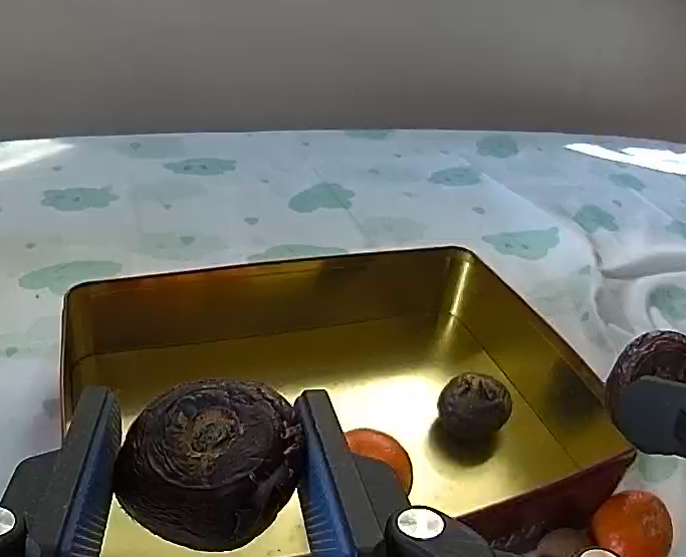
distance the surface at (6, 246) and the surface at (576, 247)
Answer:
It's about 437 mm.
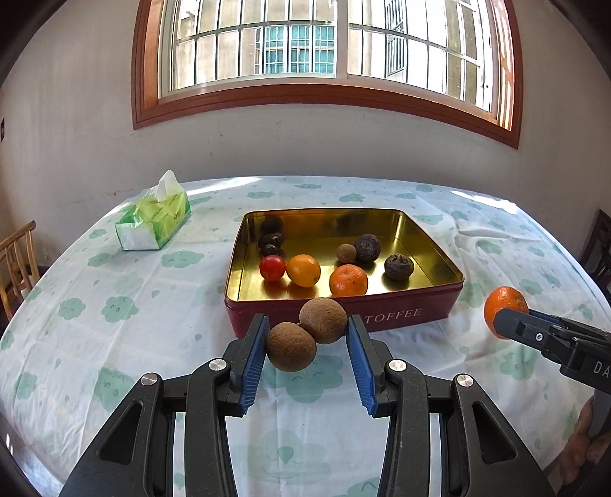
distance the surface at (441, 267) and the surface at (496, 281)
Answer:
It's about 123 mm.
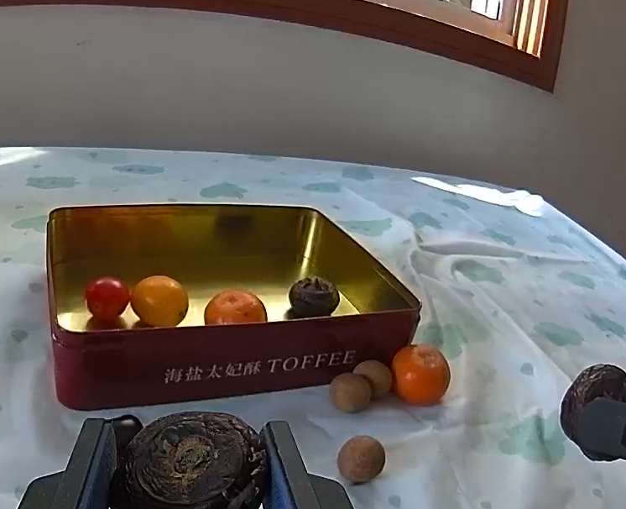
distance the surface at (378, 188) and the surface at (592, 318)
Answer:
It's about 365 mm.
